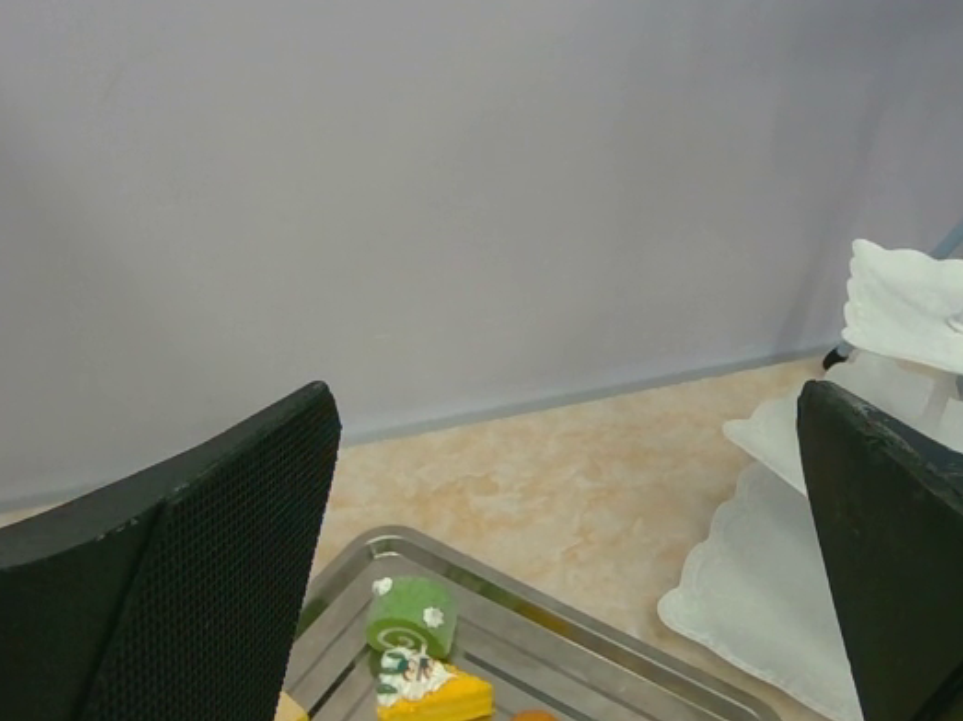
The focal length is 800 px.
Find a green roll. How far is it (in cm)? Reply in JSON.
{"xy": [409, 606], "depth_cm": 53.2}
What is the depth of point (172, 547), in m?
0.089
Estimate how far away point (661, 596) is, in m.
0.584
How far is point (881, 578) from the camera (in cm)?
10.7
